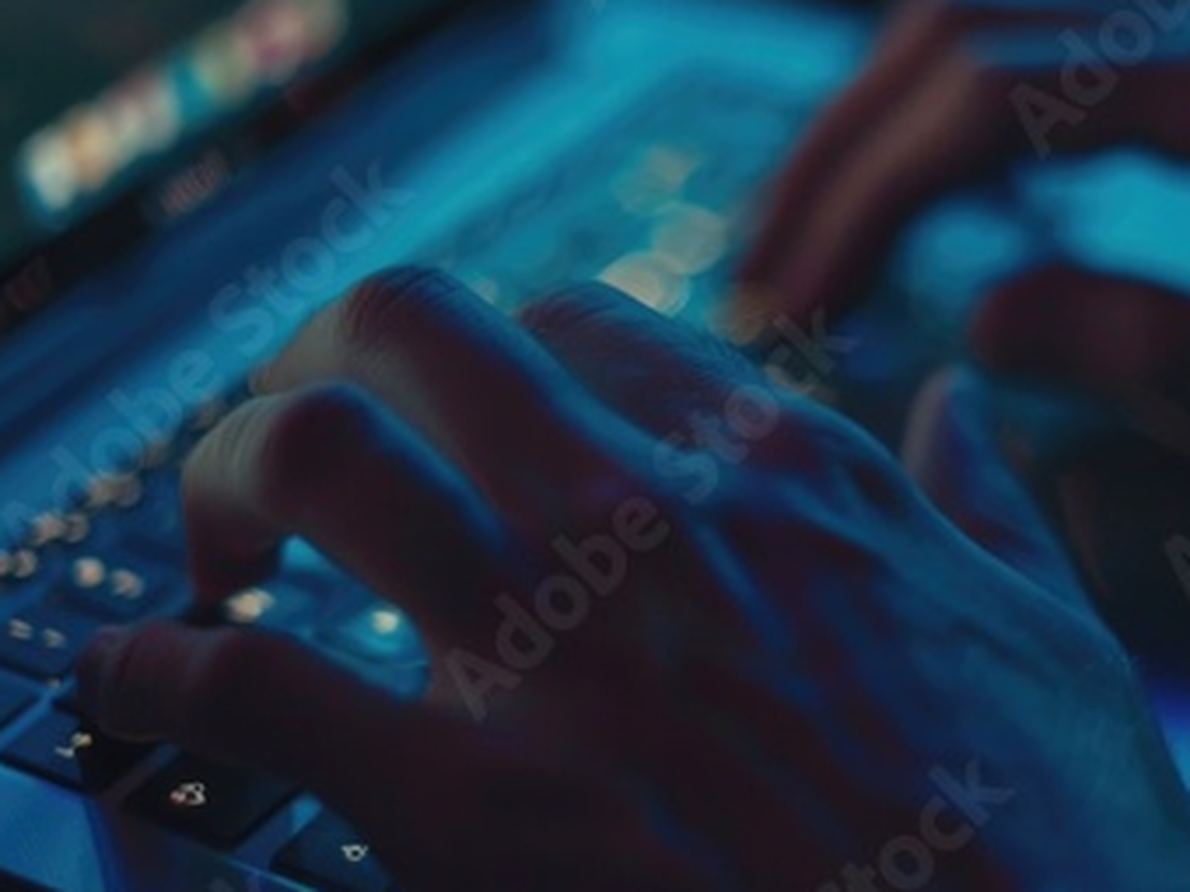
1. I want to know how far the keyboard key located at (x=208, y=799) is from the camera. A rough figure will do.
35 centimeters
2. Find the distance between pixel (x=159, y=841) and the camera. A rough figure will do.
35 centimeters
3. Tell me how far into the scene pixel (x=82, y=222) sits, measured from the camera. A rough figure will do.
43 centimeters
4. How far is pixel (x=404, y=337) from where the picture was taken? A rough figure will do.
37 centimeters
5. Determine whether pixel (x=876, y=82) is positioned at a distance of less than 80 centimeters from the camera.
Yes
